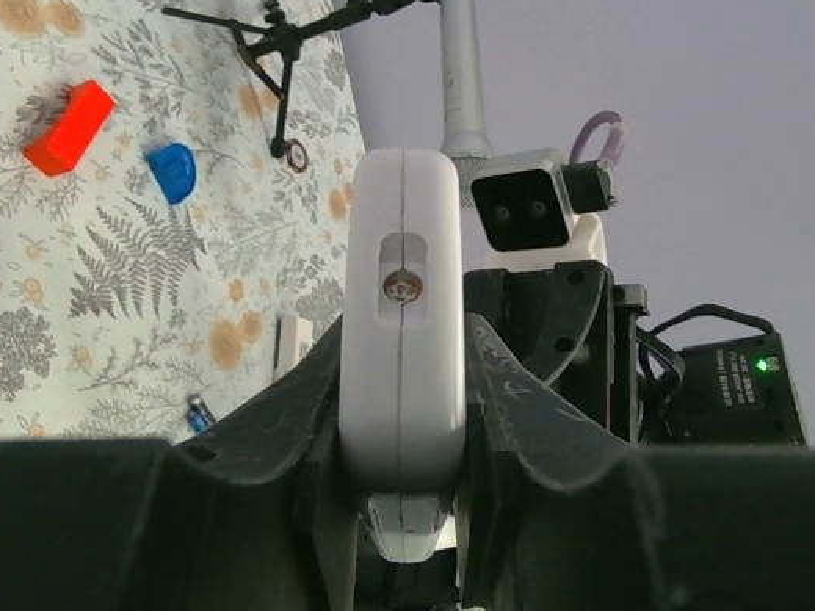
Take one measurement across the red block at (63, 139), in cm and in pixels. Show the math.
Actual span ≈ 7.9 cm
Edges: (40, 171), (102, 87)
Span in pixels = sqrt((102 - 40)^2 + (171 - 87)^2) = 104 px
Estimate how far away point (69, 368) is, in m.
0.467
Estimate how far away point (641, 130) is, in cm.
83.9
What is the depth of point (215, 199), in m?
0.642
